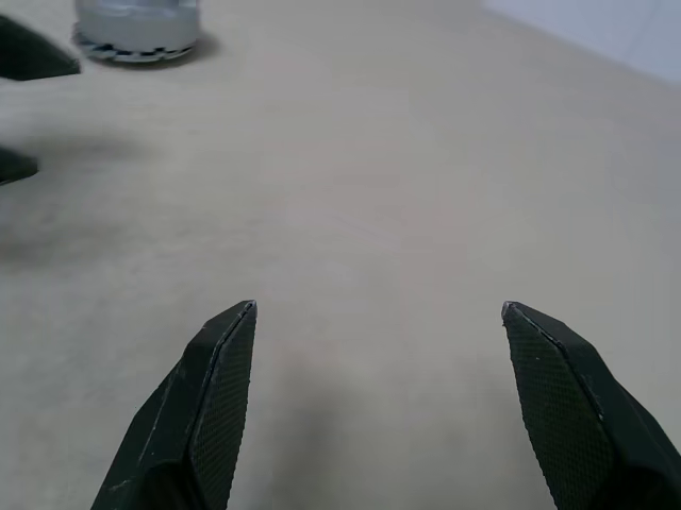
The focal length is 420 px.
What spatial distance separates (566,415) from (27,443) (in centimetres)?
14.3

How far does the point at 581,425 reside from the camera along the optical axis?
6.9cm

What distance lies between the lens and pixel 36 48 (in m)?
0.18

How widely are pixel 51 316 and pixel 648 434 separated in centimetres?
17.7

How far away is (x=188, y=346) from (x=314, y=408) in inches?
2.36

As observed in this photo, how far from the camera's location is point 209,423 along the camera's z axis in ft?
0.22

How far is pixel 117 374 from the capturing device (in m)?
0.14

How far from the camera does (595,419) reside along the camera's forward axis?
0.215 ft

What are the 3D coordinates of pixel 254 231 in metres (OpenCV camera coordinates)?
(-0.039, -0.011, 0.199)

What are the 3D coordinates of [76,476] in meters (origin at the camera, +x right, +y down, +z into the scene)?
(-0.074, 0.063, 0.117)

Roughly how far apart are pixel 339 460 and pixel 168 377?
6.4 cm

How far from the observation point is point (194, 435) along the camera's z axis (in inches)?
2.48

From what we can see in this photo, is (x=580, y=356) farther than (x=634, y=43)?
No

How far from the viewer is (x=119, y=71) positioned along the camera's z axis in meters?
0.30

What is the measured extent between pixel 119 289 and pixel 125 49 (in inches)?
8.88

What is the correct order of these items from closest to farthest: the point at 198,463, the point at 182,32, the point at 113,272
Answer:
the point at 198,463
the point at 113,272
the point at 182,32

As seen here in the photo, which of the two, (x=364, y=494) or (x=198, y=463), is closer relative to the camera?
(x=198, y=463)

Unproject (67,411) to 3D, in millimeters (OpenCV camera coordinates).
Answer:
(-84, 50, 130)

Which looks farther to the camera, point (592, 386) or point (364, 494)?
point (364, 494)

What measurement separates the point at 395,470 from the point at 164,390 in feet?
0.24

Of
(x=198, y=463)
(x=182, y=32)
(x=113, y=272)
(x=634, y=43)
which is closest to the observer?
(x=198, y=463)

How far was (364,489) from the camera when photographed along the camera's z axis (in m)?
0.11

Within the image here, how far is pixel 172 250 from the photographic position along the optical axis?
184 mm
